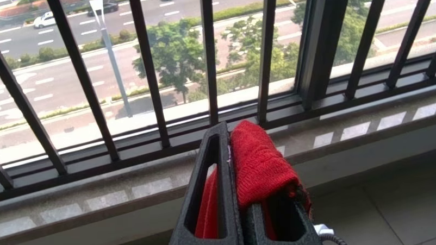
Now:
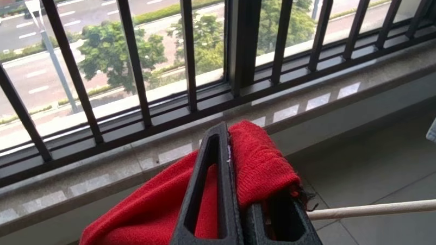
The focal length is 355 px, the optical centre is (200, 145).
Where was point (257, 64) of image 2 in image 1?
[332, 76]
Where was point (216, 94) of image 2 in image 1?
[285, 106]
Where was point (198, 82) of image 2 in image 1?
[269, 91]
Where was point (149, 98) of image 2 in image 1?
[219, 104]
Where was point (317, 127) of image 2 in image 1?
[384, 146]
